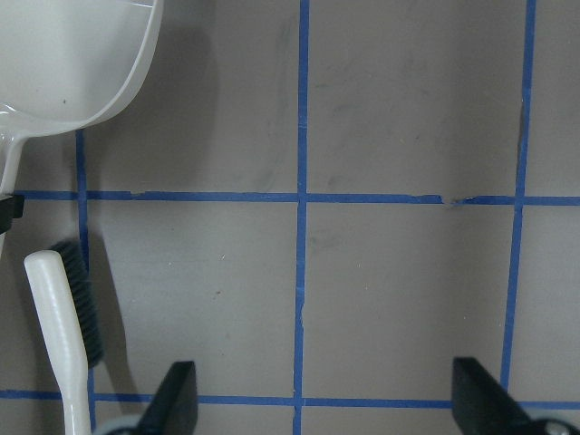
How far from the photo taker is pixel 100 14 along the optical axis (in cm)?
43.6

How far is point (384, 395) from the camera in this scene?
0.486 m

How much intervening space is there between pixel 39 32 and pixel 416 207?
443 millimetres

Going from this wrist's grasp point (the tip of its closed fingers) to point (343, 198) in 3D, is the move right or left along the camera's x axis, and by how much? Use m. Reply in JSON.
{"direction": "right", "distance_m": 0.041}

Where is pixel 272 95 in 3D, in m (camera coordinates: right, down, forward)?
(-0.025, -0.127, 0.447)

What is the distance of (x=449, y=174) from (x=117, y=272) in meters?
0.385

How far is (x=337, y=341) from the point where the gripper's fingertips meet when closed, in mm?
333

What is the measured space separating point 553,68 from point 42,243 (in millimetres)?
589

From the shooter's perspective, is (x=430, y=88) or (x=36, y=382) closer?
(x=430, y=88)

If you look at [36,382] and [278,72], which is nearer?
[278,72]

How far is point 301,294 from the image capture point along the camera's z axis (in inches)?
18.63

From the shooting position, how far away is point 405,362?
481 millimetres

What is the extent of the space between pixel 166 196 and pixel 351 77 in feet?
0.780

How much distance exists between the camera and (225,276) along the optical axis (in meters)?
0.472

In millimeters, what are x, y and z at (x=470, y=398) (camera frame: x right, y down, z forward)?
(54, 57, 130)

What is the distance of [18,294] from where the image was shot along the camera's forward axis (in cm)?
47.9

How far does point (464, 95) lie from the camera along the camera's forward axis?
0.444 metres

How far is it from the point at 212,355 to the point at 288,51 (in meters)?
0.350

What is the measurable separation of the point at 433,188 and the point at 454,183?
0.075ft

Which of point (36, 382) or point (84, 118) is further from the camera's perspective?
point (36, 382)

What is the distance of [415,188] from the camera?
457 mm

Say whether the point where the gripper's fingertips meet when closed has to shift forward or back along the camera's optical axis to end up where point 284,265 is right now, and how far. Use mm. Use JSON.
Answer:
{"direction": "forward", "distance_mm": 310}

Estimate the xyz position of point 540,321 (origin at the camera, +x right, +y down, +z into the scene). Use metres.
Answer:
(0.278, 0.121, 0.472)

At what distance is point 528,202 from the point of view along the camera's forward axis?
1.498 feet

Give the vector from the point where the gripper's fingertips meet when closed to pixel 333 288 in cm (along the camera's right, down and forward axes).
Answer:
(3.2, 2.3, 31.2)
